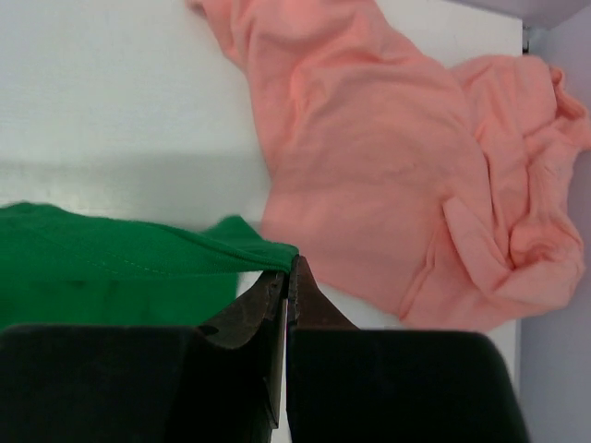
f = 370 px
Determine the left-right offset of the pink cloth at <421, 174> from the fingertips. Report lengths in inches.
4.5 to the right
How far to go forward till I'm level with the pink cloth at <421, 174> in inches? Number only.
6.6
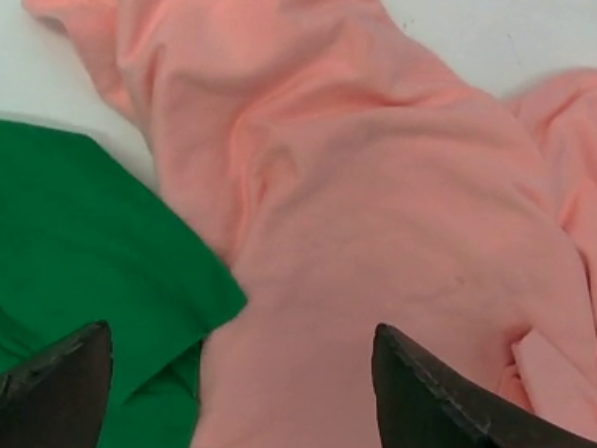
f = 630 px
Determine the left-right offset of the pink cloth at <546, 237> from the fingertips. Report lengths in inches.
5.9 to the right
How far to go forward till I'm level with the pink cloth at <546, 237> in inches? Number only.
5.2
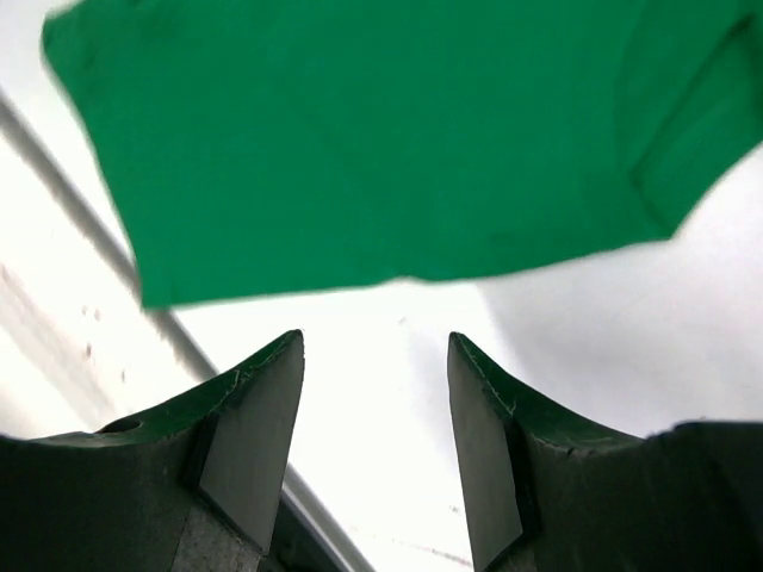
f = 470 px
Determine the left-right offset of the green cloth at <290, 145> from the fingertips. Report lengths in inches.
1.9 to the left
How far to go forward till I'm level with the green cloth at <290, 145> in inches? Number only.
4.9
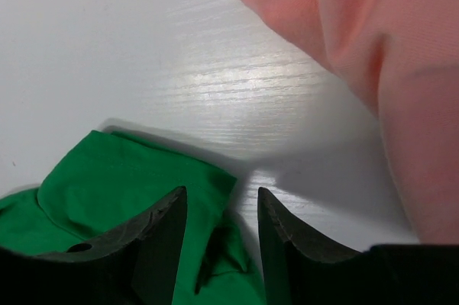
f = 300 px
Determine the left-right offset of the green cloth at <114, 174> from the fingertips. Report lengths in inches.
2.8 to the left
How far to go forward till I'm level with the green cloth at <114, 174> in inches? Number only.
1.4
